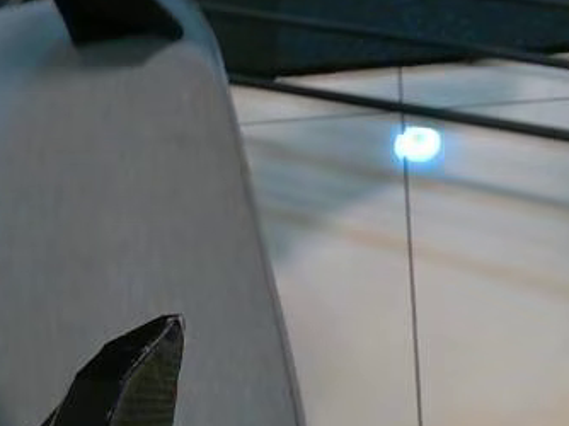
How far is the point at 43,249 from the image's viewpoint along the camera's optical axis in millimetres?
470

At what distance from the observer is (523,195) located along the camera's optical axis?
35.26 inches

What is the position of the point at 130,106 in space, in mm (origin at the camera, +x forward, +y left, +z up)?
(562, 122, 84)

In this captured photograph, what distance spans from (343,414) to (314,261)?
0.21 m

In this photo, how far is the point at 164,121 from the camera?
1.796 ft

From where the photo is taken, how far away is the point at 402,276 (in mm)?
847

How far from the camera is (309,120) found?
1051 millimetres

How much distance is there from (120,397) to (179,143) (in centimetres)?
45.5

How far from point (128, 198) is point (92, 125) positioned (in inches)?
3.46

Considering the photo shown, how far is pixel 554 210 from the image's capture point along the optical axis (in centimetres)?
87.3

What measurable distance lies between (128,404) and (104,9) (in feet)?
1.72

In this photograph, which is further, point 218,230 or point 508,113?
point 508,113

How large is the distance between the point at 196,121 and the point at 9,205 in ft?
0.48

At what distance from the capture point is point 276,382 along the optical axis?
0.43 meters

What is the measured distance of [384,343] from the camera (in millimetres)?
797

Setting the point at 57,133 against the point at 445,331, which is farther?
the point at 445,331

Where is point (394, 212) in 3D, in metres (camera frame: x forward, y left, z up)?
(0.913, -0.147, 0.001)

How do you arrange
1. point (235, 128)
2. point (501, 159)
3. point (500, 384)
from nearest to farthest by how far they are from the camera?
point (235, 128) < point (500, 384) < point (501, 159)

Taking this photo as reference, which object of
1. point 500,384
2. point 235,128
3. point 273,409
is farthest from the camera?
point 500,384

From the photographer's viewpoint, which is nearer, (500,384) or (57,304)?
(57,304)

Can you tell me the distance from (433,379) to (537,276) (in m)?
0.19

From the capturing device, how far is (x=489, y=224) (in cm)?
87.5

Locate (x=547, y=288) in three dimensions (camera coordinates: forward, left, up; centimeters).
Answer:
(80.6, -31.8, -9.1)
